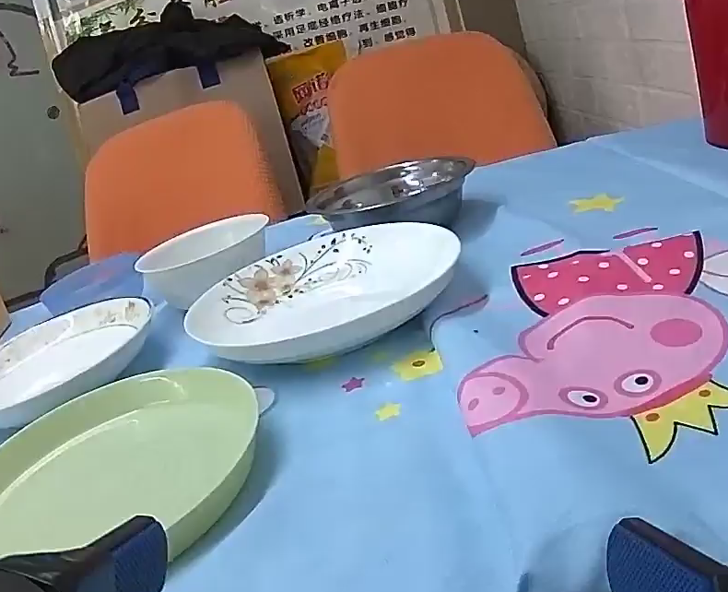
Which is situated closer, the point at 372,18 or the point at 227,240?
the point at 227,240

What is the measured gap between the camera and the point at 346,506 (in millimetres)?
255

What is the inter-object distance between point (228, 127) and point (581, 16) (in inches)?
25.74

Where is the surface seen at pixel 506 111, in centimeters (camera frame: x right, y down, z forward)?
(24.0, -31.8, 113.0)

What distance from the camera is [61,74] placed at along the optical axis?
1.355 m

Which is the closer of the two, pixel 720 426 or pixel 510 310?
pixel 720 426

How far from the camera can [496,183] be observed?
0.641 m

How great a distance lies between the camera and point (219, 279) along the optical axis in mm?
508

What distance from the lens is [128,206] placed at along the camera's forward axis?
113.0cm

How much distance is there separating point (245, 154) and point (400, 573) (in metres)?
0.961

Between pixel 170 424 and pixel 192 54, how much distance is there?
113.9 centimetres

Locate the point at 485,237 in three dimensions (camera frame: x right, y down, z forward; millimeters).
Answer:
(90, -44, 508)

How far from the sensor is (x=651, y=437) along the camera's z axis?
0.238 m

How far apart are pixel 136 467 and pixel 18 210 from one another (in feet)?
5.099

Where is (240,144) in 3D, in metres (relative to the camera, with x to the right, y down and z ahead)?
(-0.203, -0.249, 1.099)

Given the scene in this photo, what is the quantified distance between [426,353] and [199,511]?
0.508ft

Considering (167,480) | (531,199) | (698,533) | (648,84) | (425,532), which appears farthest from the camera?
(648,84)

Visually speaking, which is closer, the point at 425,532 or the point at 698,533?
the point at 698,533

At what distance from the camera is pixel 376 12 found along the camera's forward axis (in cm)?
149.9

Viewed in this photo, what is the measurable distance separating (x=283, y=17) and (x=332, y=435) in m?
1.386

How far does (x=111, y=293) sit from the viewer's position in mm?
547

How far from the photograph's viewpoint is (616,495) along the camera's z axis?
21.3 cm

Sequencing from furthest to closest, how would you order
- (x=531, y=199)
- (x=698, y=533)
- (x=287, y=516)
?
1. (x=531, y=199)
2. (x=287, y=516)
3. (x=698, y=533)
